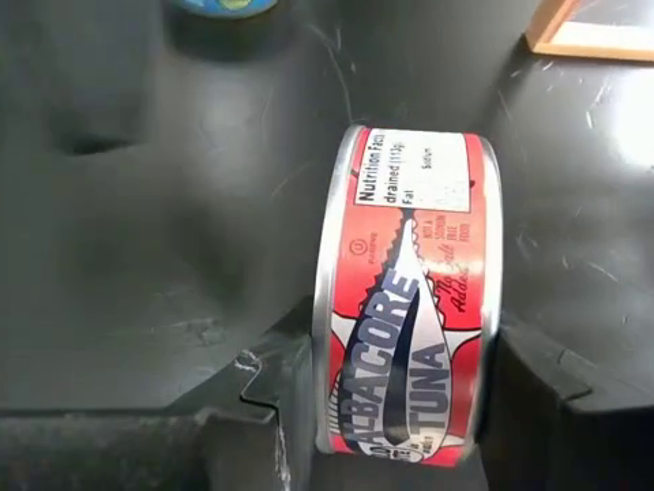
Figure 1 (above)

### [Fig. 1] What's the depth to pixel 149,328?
18 cm

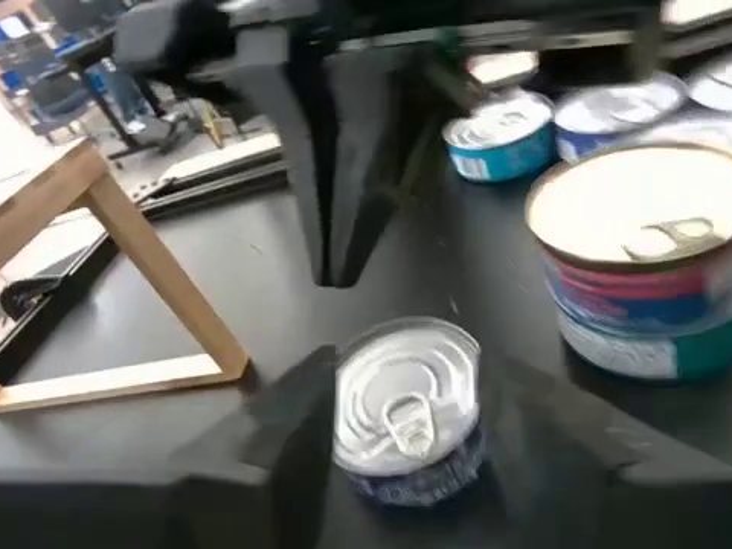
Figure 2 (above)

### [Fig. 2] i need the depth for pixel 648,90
35 cm

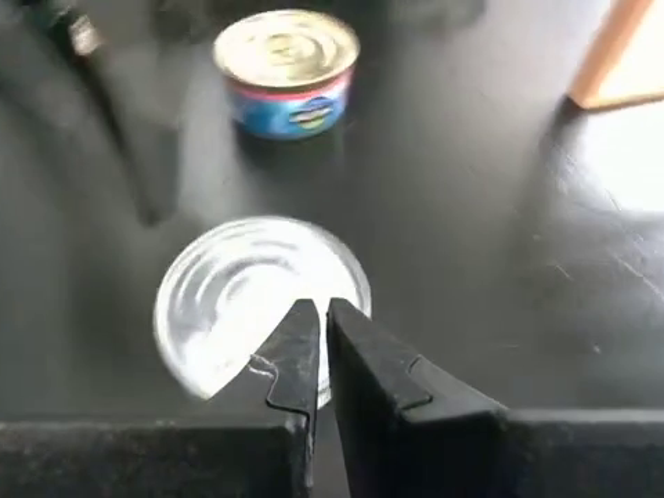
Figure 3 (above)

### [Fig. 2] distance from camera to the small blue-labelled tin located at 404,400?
20 cm

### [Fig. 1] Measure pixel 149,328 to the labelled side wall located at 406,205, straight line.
13 cm

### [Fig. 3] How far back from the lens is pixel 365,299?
22 cm

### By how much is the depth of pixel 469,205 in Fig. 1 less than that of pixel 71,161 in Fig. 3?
18 cm

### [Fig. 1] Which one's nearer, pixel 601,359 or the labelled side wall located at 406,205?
the labelled side wall located at 406,205

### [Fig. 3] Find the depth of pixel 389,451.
6 cm

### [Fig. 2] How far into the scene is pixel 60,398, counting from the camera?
37 cm

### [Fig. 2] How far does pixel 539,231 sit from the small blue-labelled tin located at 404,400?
9 cm

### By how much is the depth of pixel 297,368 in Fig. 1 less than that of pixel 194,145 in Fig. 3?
21 cm

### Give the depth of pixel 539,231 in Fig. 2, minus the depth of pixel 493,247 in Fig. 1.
13 cm

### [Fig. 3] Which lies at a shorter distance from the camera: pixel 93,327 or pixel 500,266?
pixel 93,327

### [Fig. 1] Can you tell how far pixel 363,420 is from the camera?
9 cm

